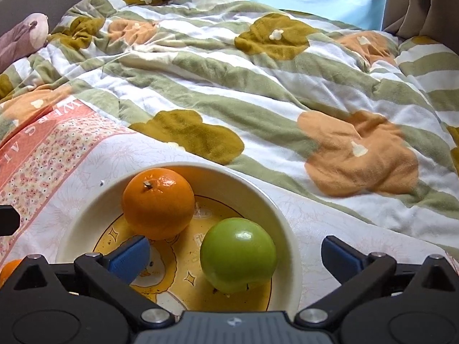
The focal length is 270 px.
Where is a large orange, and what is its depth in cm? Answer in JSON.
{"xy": [158, 200], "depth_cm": 19.9}
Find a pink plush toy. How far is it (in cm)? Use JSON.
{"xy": [28, 36], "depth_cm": 74.1}
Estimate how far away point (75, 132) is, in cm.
33.9
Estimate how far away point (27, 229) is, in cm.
24.4
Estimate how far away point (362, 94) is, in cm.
58.0
